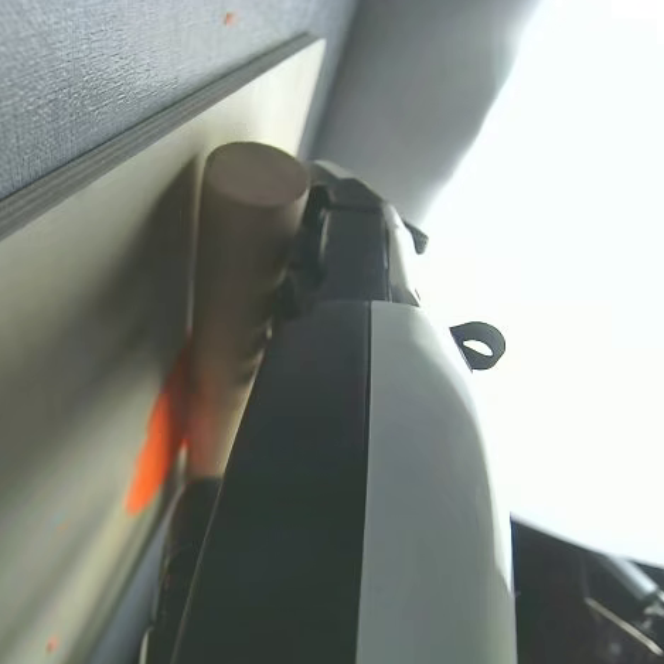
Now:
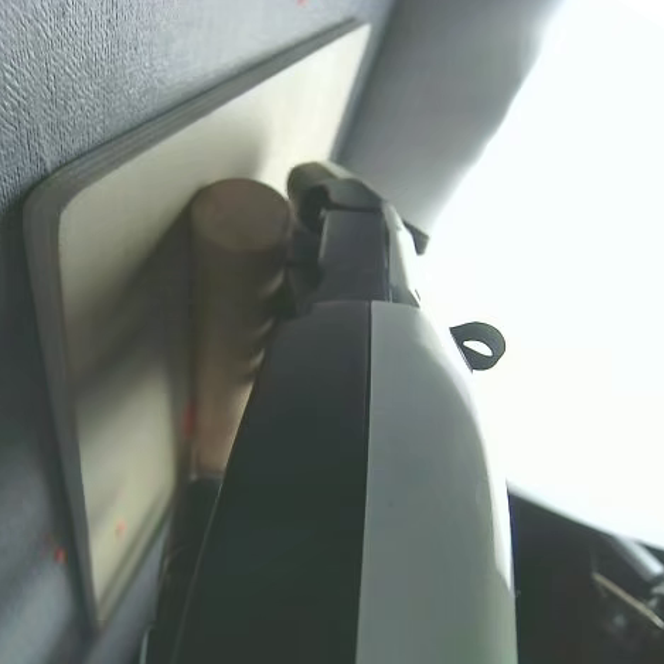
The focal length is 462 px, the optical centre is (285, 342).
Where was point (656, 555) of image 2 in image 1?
[648, 573]
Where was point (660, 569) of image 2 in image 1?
[652, 587]
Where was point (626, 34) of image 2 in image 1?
[607, 41]
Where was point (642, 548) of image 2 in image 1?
[633, 566]
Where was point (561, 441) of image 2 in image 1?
[548, 460]
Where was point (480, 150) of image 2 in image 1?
[454, 167]
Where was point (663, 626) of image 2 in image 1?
[658, 652]
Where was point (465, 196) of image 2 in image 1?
[440, 215]
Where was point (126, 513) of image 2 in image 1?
[55, 628]
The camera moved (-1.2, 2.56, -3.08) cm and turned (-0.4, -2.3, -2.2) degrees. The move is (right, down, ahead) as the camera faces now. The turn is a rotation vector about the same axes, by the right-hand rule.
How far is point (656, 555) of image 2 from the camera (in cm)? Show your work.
Match in image 1: (648, 573)
Lens distortion: too large to triangulate
Depth ≈ 54.8 cm
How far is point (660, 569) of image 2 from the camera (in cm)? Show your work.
Match in image 1: (652, 587)
Lens distortion: too large to triangulate
Depth ≈ 52.7 cm
